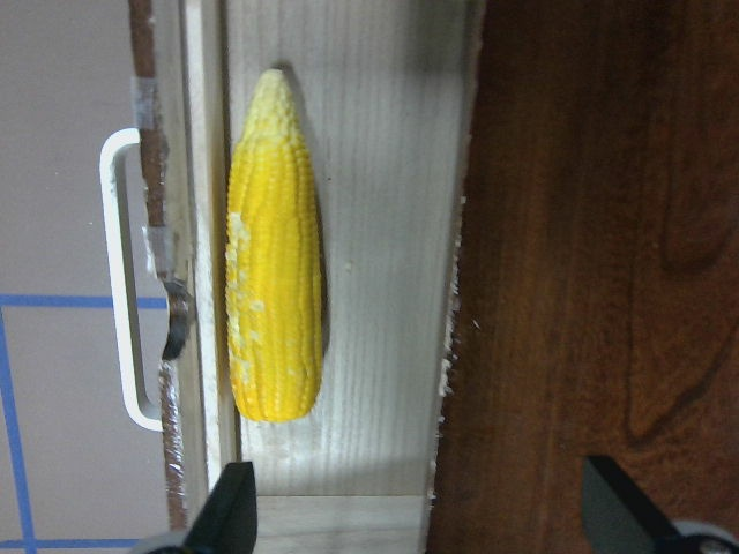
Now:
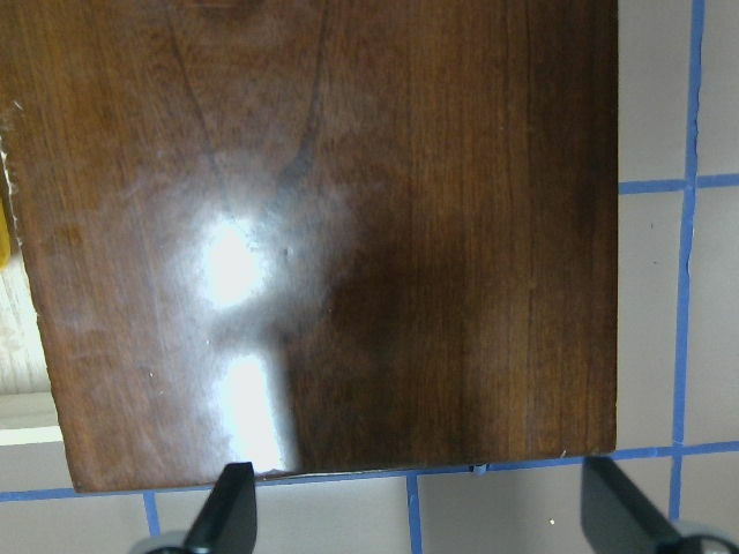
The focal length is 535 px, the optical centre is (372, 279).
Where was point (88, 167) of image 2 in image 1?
[521, 379]
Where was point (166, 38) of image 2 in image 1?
[625, 282]
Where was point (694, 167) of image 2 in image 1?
out of view
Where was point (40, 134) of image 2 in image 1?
[488, 349]
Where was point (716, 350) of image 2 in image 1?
out of view
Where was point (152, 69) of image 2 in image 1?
[604, 306]
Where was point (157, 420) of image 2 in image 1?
out of view
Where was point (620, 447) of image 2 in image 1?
hidden
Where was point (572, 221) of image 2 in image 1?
out of view
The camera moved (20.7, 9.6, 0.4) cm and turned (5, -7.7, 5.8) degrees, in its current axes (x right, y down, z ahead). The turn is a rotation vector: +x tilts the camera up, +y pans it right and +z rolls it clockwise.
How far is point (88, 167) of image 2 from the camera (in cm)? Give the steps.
Match in image 1: (521, 379)
Lens distortion: small
Without the rotation = (521, 379) rotated by (-5, 7.7, -5.8) degrees = (619, 414)
Disparity in x = 619 − 88 = 531 px
Pixels from centre = 619 − 372 = 247 px
Depth = (focal length × move right − pixels from centre × move ahead) ÷ disparity = (535 × 20.7 − 247 × 0.4) ÷ 531 = (11074.5 − 98.8) ÷ 531 = 10975.7 ÷ 531 = 20.7 cm
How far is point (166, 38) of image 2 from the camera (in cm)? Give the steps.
Match in image 1: (625, 282)
Lens distortion: small
Without the rotation = (625, 282) rotated by (-5, 7.7, -5.8) degrees = (722, 299)
Disparity in x = 722 − 166 = 556 px
Pixels from centre = 722 − 372 = 350 px
Depth = (focal length × move right − pixels from centre × move ahead) ÷ disparity = (535 × 20.7 − 350 × 0.4) ÷ 556 = (11074.5 − 140) ÷ 556 = 10934.5 ÷ 556 = 19.7 cm
